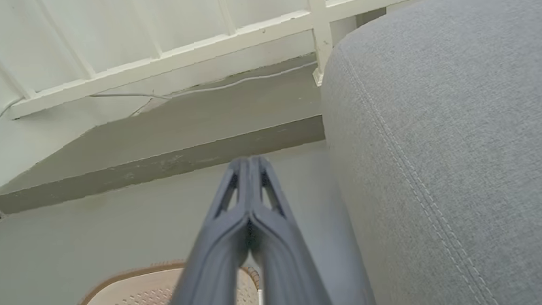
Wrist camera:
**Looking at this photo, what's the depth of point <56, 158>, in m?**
0.92

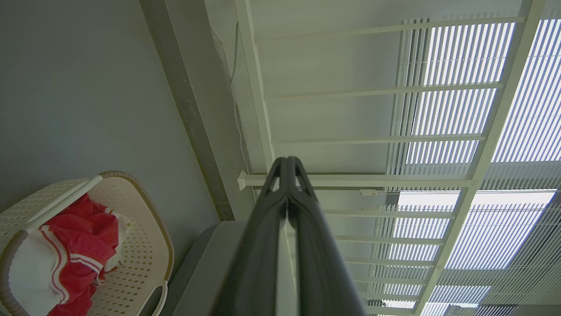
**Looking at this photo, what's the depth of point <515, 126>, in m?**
0.78

